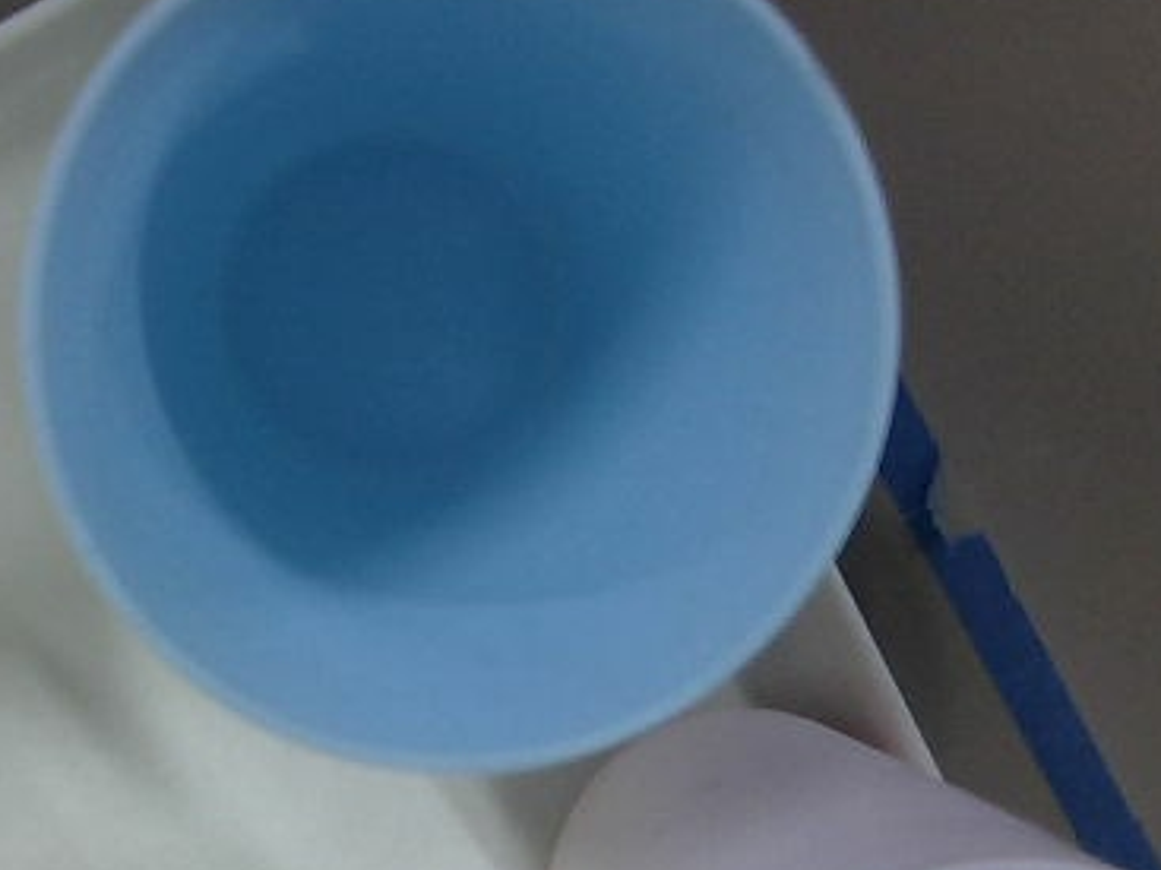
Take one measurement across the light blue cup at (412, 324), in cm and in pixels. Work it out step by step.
Physical size ≈ 7.5 cm
Opposite edges: (26, 324), (896, 324)
Size in the image = 896 − 26 = 870 px
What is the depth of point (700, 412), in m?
0.159
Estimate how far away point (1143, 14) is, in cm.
21.6
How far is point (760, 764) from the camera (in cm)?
20.1
